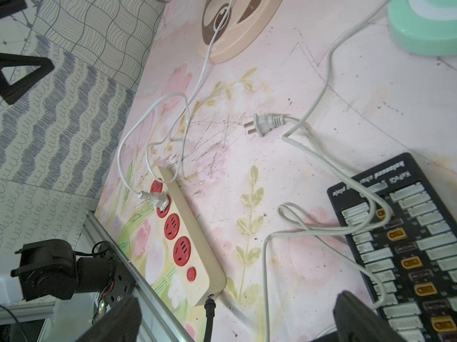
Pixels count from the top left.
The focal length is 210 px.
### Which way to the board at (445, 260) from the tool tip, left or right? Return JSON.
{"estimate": "right"}

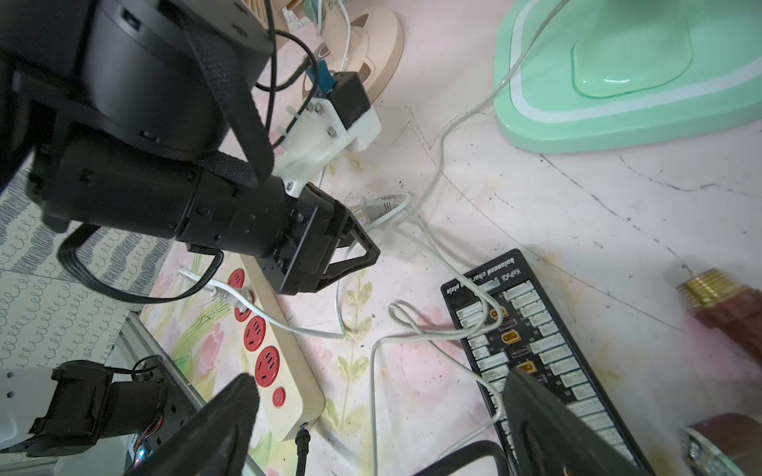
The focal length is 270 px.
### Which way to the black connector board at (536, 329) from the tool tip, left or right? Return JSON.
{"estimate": "right"}

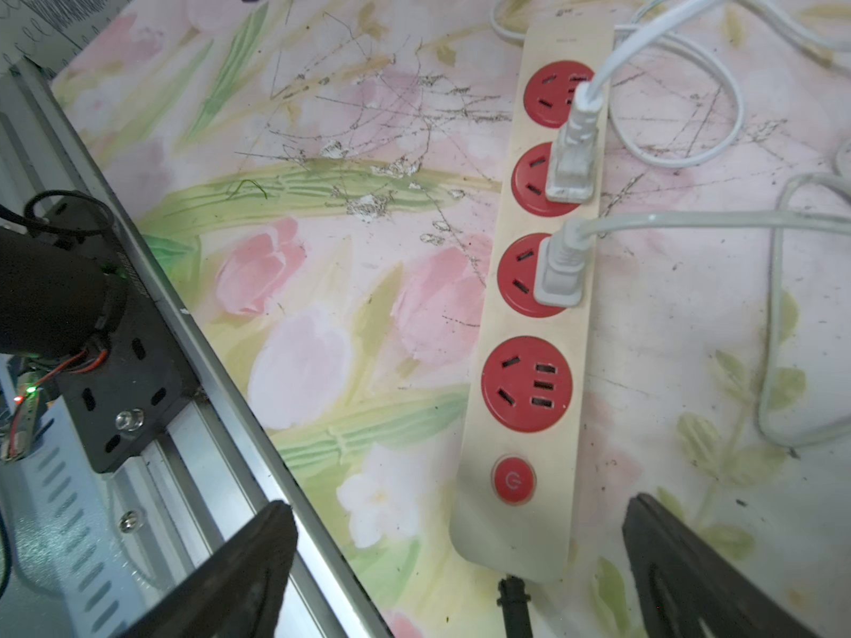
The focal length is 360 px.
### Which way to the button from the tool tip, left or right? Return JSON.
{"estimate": "right"}

